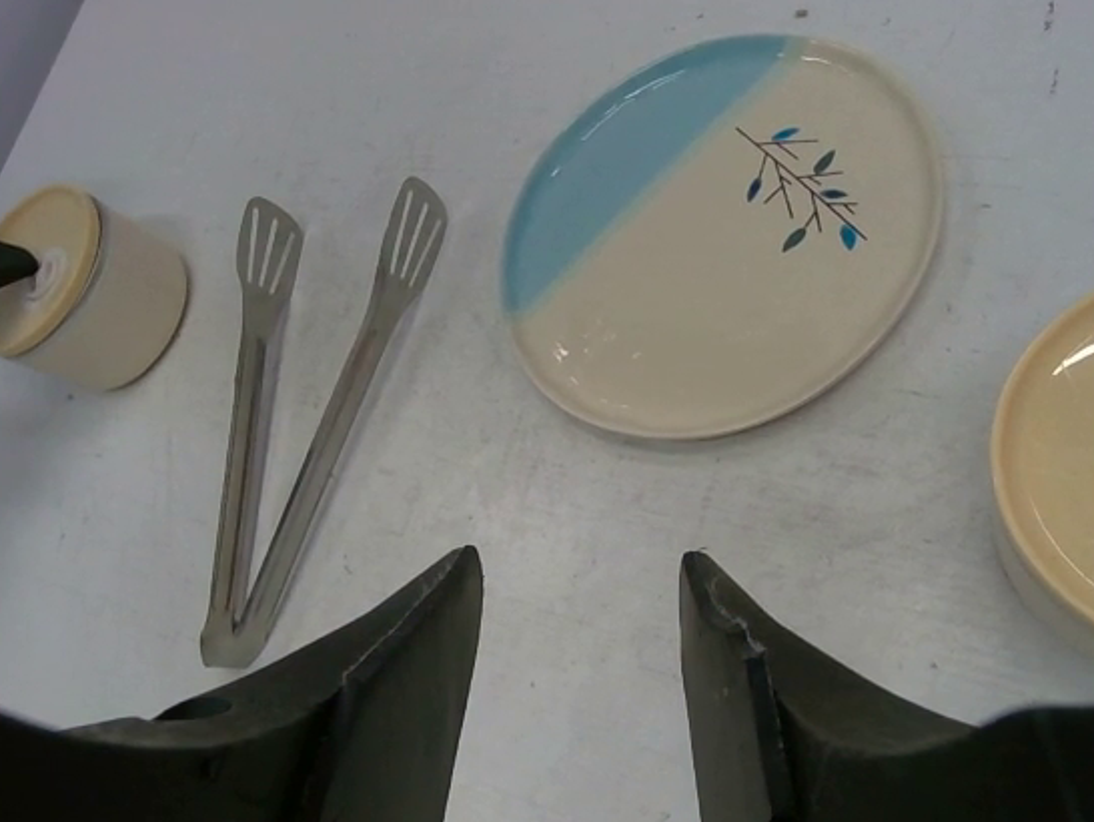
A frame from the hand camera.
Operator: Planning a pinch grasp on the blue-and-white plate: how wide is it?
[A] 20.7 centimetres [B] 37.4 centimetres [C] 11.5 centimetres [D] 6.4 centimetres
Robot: [A]
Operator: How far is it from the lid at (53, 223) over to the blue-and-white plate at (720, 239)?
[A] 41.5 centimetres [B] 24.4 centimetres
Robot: [A]
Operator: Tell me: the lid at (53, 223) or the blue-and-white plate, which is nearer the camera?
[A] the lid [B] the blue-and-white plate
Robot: [B]
